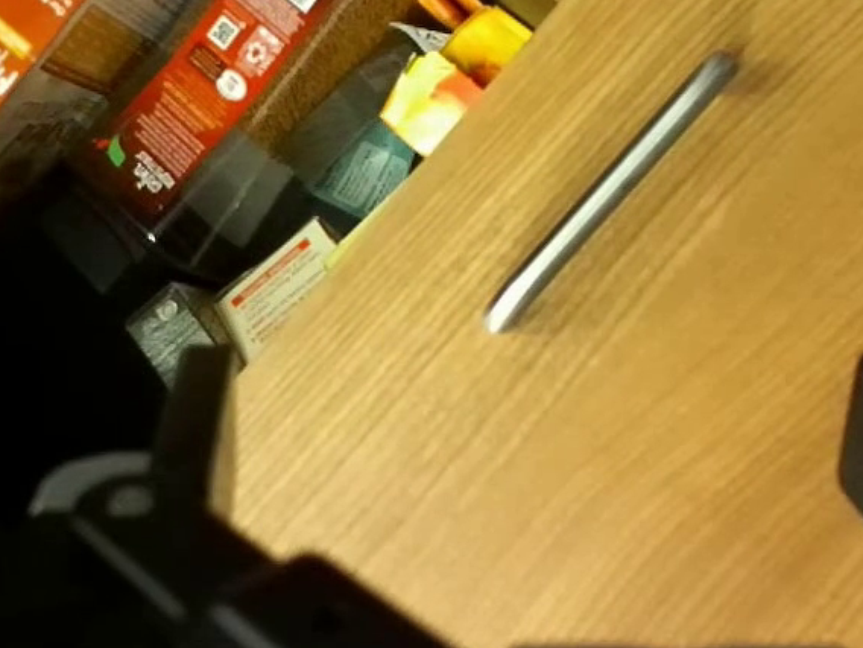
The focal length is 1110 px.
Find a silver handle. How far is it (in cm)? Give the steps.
Position in the image: (704, 87)
Endpoints: (487, 329), (731, 53)
Span in the image = √((731 - 487)² + (329 - 53)²) = 368 px
Physical span ≈ 9.9 cm
Distance from the camera = focal length · physical span / span in the image = 1110 · 9.9 / 368 = 29.9 cm
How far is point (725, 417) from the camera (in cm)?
31.9
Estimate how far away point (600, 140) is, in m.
0.330
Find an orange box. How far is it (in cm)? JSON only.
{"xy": [49, 41], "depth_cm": 48.7}
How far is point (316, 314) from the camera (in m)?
0.345
